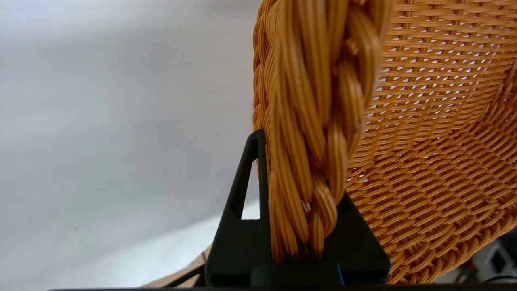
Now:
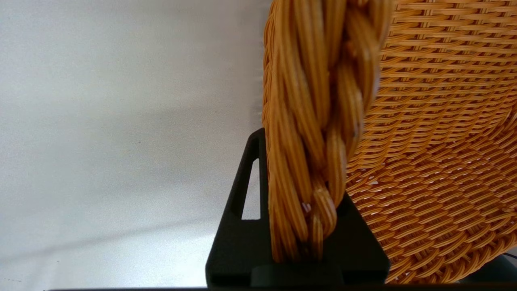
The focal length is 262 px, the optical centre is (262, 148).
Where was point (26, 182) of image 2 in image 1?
[70, 110]
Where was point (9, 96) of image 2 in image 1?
[65, 30]
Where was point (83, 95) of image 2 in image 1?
[115, 30]
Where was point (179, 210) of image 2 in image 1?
[188, 143]
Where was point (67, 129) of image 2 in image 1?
[102, 59]
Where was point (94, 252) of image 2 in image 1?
[120, 189]
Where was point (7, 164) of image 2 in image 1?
[58, 91]
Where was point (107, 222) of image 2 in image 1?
[130, 154]
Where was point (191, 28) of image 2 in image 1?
out of view
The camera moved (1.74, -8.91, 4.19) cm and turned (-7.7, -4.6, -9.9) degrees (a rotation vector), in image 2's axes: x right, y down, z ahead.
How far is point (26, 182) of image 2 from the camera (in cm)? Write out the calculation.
Match in image 1: (70, 110)
Lens distortion: small
Without the rotation = (70, 110) rotated by (7.7, 4.6, 9.9) degrees = (106, 46)
Parallax in y = 46 − 182 = -136 px
Pixels from centre = 46 − 148 = -102 px
Depth = (focal length × move down − pixels from centre × move ahead) / parallax = (262 × (-8.91) − (-102) × 4.19) / (-136) = (-2334.42 − (-427.38)) / (-136) = -1907.04 / (-136) = 14.0 cm
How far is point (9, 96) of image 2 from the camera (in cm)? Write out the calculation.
Match in image 1: (65, 30)
Lens distortion: small
Without the rotation = (65, 30) rotated by (7.7, 4.6, 9.9) degrees = (108, -40)
Parallax in y = -40 − 96 = -136 px
Pixels from centre = -40 − 148 = -188 px
Depth = (focal length × move down − pixels from centre × move ahead) / parallax = (262 × (-8.91) − (-188) × 4.19) / (-136) = (-2334.42 − (-787.72)) / (-136) = -1546.7 / (-136) = 11.4 cm
